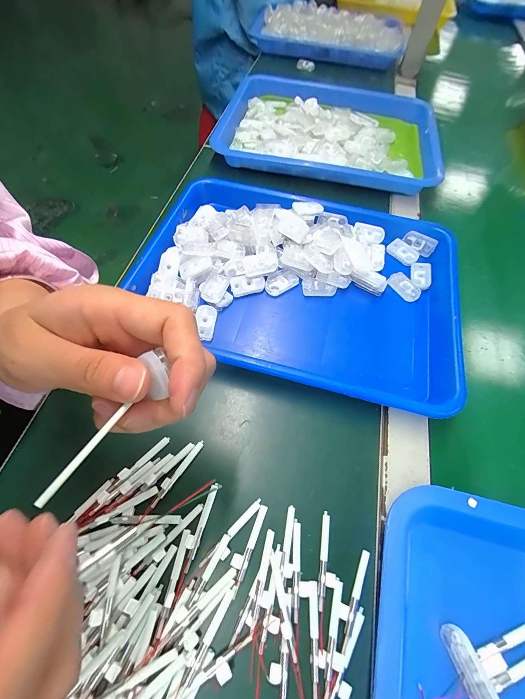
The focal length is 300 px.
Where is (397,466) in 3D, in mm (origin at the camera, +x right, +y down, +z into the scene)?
(113, 98, 254)

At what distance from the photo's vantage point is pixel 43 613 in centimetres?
8.5

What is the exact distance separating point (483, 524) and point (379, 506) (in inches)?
2.65

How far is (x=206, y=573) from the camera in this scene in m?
0.210

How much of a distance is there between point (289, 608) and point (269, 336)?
213 millimetres

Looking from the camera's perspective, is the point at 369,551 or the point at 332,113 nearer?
the point at 369,551

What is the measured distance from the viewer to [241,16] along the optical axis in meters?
0.821

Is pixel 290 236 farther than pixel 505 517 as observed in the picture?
Yes

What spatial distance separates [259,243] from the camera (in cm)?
34.2

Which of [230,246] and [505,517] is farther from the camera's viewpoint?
[230,246]

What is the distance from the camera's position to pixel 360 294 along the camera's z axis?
0.339 meters

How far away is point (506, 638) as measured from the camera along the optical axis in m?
0.189

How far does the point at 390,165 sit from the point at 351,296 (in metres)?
0.269

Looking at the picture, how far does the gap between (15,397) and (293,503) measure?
24.3 centimetres

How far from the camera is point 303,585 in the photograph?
21.1 cm

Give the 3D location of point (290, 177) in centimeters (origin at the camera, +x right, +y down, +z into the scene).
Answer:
(4.1, -25.3, 44.5)

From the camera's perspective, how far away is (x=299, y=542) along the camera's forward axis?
222 millimetres

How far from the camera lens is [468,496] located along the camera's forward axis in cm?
21.3

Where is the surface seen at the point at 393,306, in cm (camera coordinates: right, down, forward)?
(14.4, -4.7, 33.2)

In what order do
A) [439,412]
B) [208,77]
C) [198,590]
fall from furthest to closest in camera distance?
[208,77], [439,412], [198,590]

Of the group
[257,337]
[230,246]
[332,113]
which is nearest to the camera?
[257,337]

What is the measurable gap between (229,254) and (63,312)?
23.7 cm

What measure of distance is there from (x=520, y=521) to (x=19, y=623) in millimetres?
269
